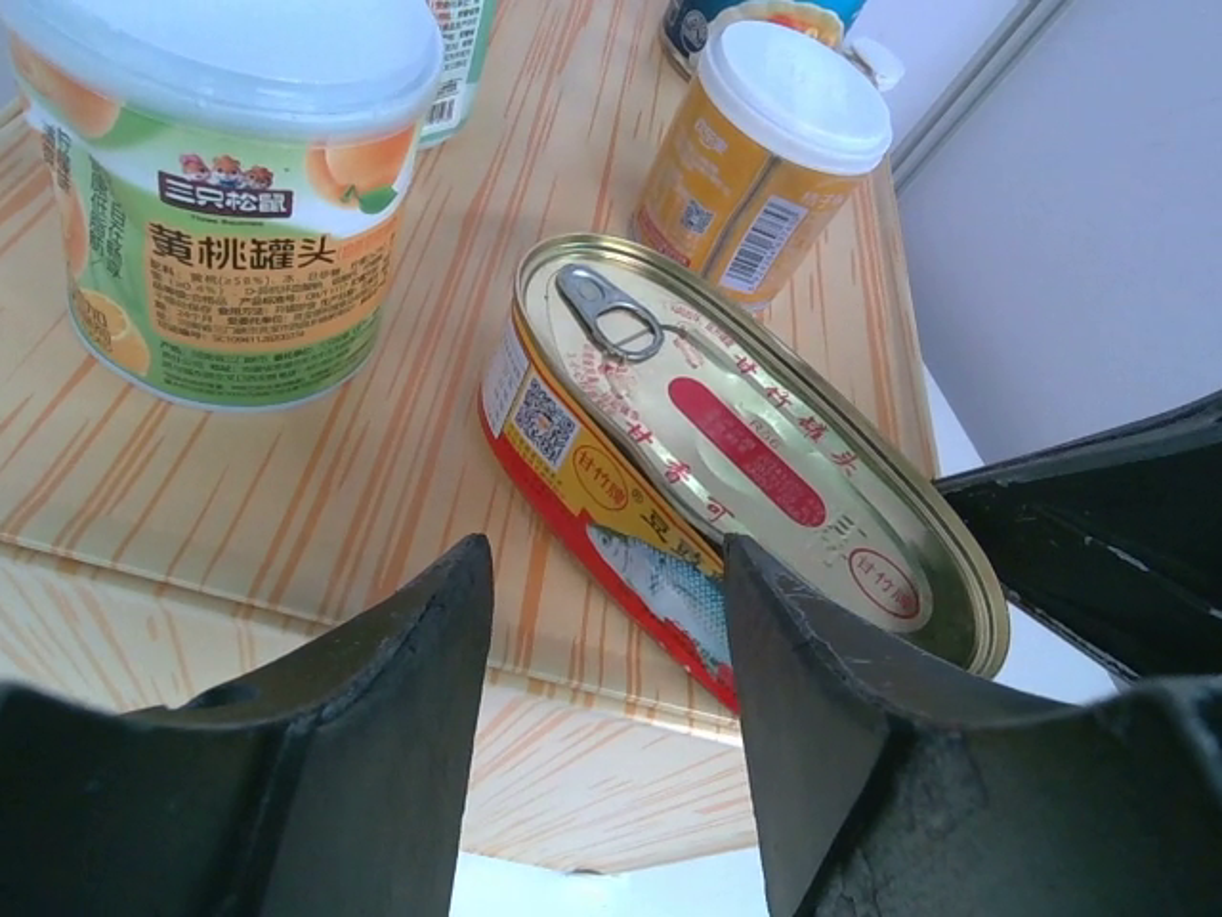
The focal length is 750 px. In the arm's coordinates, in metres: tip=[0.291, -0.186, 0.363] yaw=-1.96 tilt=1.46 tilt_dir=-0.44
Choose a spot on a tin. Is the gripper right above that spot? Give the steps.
Tin: at (646, 415)
Spot straight below the gripper: (547, 617)
Error right in the picture ≈ 0.010 m
Error up in the picture ≈ 0.038 m
Picture right, in the arm's axes = (cos(yaw), sin(yaw)) = (cos(-1.96), sin(-1.96)) = (-0.379, -0.925)
Picture up, in the arm's axes = (-sin(yaw), cos(yaw)) = (0.925, -0.379)
Move = error right * picture right + error up * picture up = 0.010 * (-0.379, -0.925) + 0.038 * (0.925, -0.379) = (0.031, -0.024) m
Target = tip + move = (0.291, -0.186) + (0.031, -0.024) = (0.322, -0.210) m
Distance to move = sqrt(0.031^2 + (-0.024)^2) = 0.039 m
Lined up (within 0.02 m)? 0.039 >= 0.02, so no
